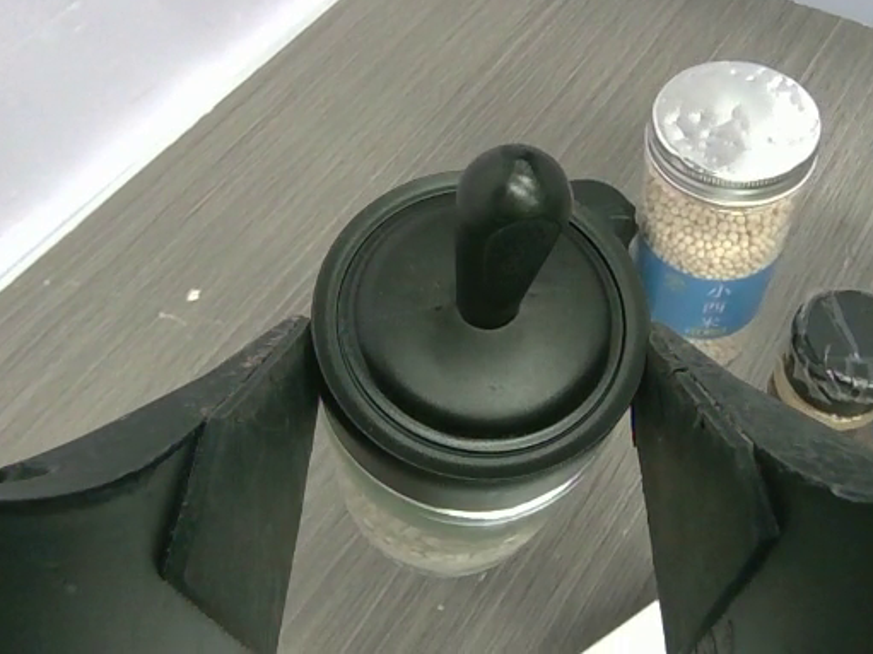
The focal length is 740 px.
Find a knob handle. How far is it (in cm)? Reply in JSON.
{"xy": [513, 193], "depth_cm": 9.9}
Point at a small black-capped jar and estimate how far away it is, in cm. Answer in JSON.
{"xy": [844, 371], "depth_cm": 24.2}
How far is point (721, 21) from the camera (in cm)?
49.6
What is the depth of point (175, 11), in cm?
48.2
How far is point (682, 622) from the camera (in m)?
0.107
